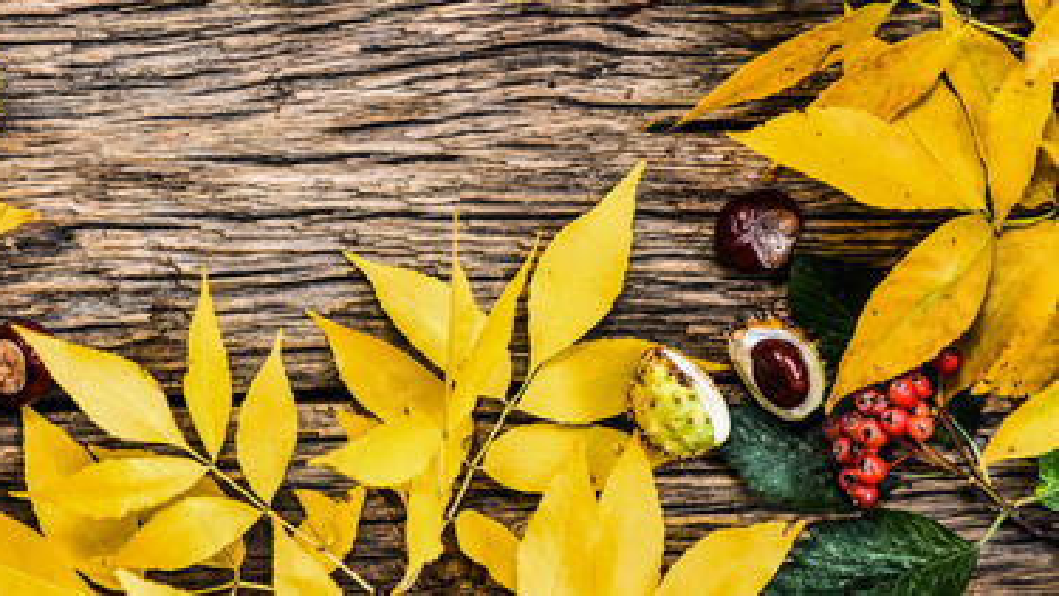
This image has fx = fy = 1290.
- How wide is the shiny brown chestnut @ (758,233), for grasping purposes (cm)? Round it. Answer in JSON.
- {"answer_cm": 3}
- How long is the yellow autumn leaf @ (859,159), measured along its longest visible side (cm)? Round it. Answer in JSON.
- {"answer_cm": 9}
